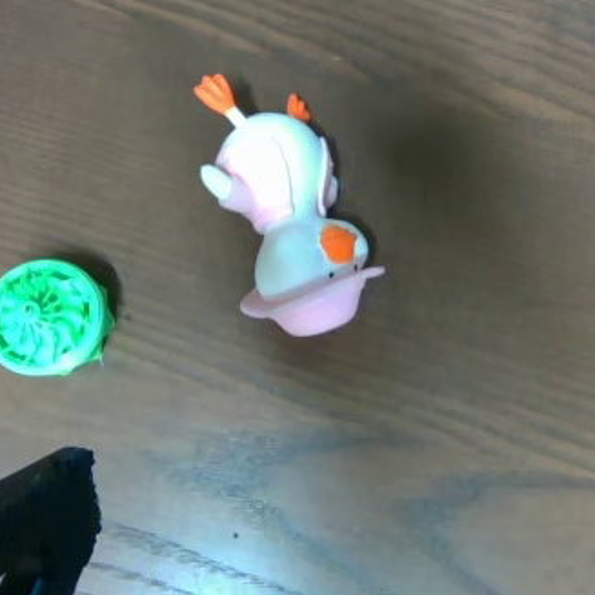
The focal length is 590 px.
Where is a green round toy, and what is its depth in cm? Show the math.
Position in the image: (48, 315)
Edge pixels: (48, 259), (48, 375)
Size in the image = 375 - 259 = 116 px
True size ~ 5.2 cm
Distance = focal length * true size / size in the image = 590 * 5.2 / 116 = 26.4 cm
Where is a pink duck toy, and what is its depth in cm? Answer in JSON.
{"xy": [290, 242], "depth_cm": 25.4}
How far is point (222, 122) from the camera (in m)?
0.316
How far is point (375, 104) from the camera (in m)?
0.327
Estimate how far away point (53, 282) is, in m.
0.263
